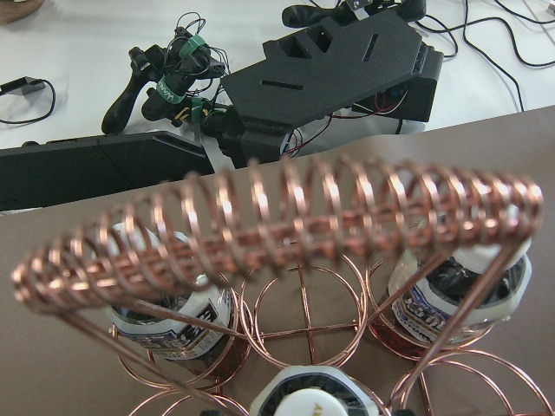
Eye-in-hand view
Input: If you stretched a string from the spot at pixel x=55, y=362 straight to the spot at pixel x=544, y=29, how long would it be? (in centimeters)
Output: Somewhere around 82 centimetres.
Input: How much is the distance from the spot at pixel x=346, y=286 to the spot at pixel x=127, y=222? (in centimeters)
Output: Roughly 28 centimetres.
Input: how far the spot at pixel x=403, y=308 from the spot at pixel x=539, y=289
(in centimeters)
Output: Roughly 21 centimetres in a straight line.
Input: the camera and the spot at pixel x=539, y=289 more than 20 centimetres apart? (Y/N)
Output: Y
